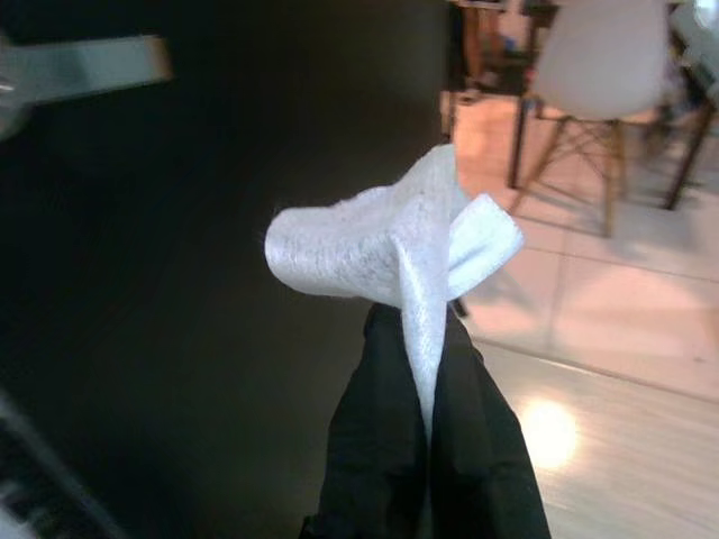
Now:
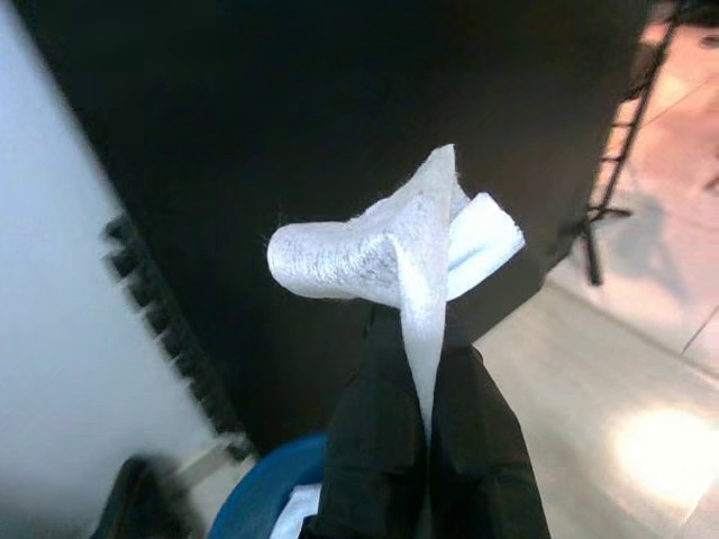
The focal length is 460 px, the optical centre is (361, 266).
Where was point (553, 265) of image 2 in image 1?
hidden
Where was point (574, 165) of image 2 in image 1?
hidden
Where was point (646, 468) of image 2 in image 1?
[557, 464]
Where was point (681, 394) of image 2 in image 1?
[558, 389]
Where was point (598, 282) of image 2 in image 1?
[464, 314]
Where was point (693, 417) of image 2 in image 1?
[573, 405]
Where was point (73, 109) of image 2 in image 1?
out of view
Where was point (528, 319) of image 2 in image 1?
hidden
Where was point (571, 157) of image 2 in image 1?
hidden
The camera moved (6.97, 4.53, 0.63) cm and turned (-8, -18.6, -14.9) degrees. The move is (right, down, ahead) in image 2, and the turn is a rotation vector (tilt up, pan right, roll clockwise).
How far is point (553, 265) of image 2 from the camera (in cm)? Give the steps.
Match in image 1: hidden, so can't triangulate
Depth: about 114.6 cm
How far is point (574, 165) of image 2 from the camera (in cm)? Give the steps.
Match in image 1: hidden, so can't triangulate
Depth: about 90.8 cm
